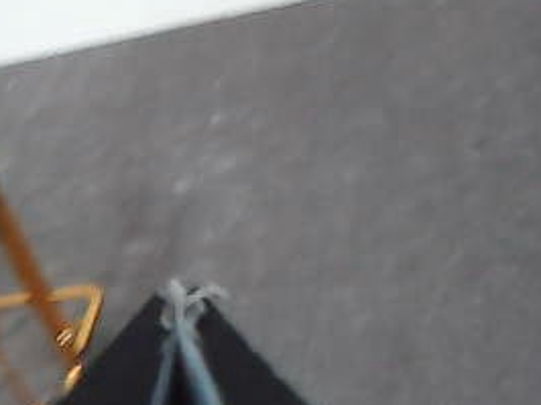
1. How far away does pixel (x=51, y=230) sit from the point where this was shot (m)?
0.579 meters
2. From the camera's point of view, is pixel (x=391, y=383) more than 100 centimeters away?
no
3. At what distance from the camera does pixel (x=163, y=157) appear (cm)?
62.0 centimeters
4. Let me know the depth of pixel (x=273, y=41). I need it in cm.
73.0 centimeters
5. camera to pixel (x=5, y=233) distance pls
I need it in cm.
41.3 centimeters
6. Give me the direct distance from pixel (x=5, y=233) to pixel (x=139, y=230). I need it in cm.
15.0 centimeters
